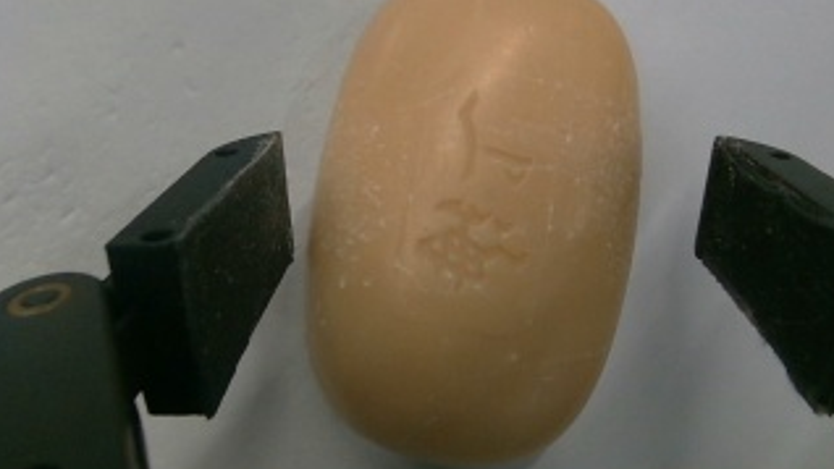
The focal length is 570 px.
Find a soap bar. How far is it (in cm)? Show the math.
Location: (481, 179)
Edge pixels: (314, 195), (632, 230)
Span in the image = √((632 − 314)² + (230 − 195)²) = 320 px
True span ≈ 5.3 cm
Depth = focal length × true span / span in the image = 570 × 5.3 / 320 = 9.4 cm
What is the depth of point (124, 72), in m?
0.121
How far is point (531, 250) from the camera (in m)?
0.096
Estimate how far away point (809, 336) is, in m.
0.077
